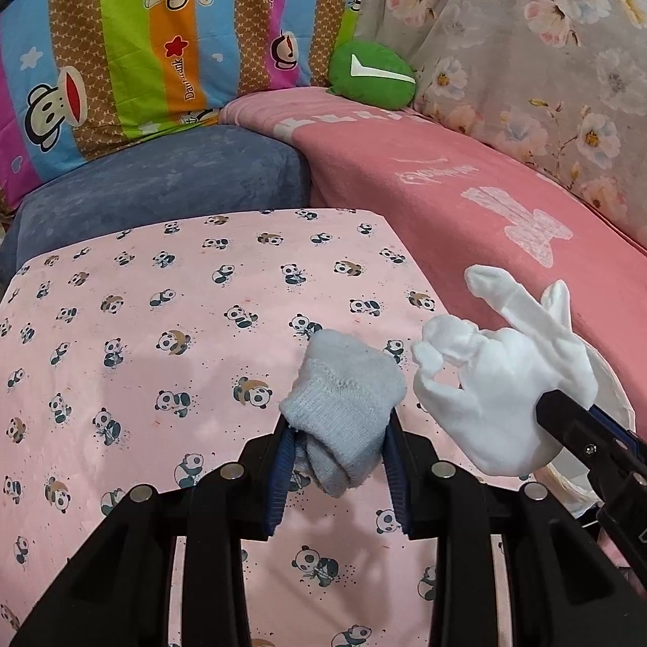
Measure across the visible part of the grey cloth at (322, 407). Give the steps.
Actual size ≈ 3.4 cm
Edges: (290, 392), (384, 435)
Apparent size = √((384 − 290)² + (435 − 392)²) = 103 px
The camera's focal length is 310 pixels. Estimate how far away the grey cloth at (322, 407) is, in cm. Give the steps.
Distance = focal length × actual size ÷ apparent size = 310 × 3.4 ÷ 103 = 10.2 cm
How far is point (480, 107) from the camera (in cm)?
81.6
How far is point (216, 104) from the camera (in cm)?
74.2
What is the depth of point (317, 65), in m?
0.844
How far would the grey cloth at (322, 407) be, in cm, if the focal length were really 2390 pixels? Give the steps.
Distance = focal length × actual size ÷ apparent size = 2390 × 3.4 ÷ 103 = 78.9 cm
